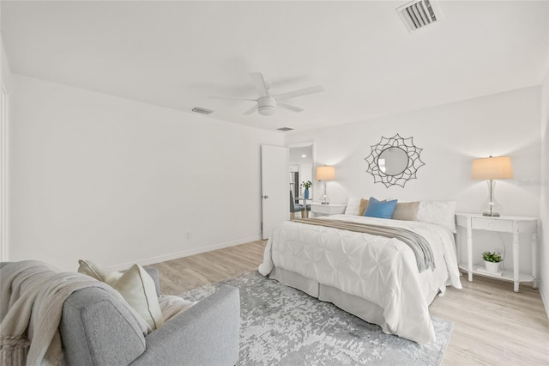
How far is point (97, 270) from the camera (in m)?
1.315
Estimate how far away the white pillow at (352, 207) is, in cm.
438.7
